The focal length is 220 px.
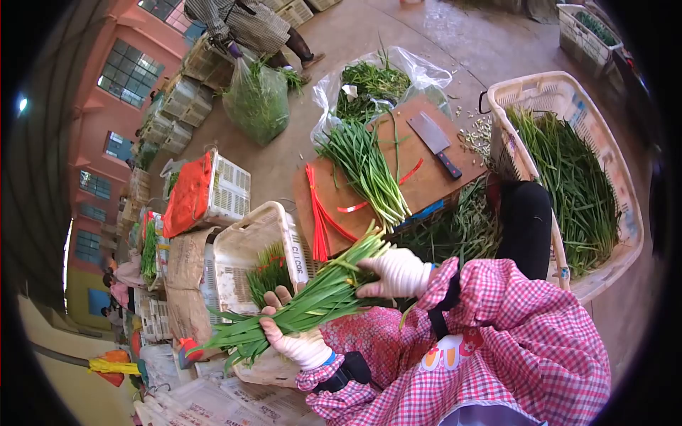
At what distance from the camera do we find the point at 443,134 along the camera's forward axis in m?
0.60

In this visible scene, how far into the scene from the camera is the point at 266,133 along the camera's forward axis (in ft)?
4.88

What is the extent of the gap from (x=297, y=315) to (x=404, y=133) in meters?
0.62

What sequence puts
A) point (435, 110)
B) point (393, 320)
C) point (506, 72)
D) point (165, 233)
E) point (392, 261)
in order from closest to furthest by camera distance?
point (392, 261) < point (393, 320) < point (435, 110) < point (506, 72) < point (165, 233)

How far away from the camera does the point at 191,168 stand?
131.9cm

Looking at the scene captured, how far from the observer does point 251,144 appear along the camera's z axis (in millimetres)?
1592

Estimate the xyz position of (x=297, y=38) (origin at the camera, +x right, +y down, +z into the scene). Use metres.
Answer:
(-0.288, -1.325, 1.312)

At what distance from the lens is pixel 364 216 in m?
0.68

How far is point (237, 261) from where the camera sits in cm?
103.1

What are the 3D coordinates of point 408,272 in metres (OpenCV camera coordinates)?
(0.116, 0.101, 0.319)

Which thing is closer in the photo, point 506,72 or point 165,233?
point 506,72

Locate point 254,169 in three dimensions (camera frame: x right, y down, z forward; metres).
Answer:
(-0.620, -0.304, 1.614)

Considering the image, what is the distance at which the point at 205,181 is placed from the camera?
1131 mm

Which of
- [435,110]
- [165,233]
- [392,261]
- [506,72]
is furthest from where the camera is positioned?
[165,233]

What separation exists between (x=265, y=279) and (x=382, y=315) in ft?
2.15

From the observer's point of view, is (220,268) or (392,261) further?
(220,268)

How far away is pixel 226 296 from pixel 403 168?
92.6 centimetres

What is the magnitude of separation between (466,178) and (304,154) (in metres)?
1.02

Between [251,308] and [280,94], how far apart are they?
1.36 metres

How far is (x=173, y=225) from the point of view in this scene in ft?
4.04

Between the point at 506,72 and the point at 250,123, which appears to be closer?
the point at 506,72

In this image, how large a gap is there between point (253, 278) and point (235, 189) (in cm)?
63.1

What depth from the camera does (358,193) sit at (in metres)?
0.69
